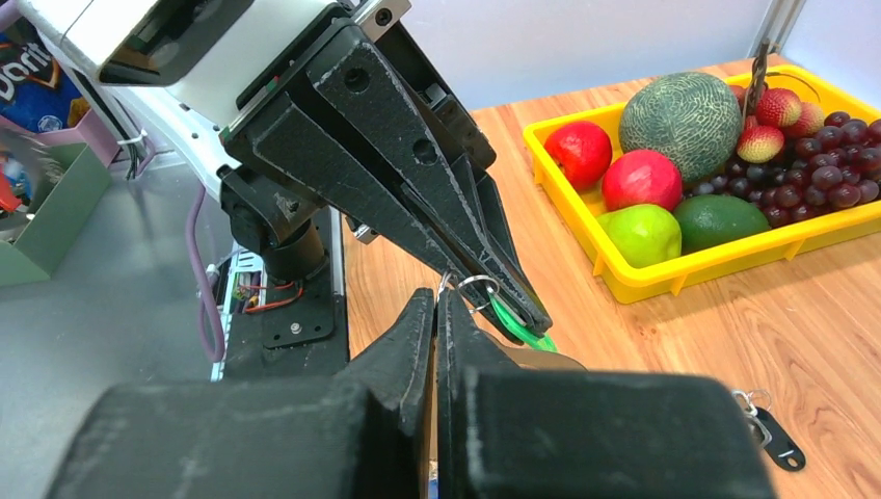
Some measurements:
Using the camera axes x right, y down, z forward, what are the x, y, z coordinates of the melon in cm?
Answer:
(24.6, -12.8, 44.5)
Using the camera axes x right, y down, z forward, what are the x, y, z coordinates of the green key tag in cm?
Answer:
(4.2, 3.8, 17.4)
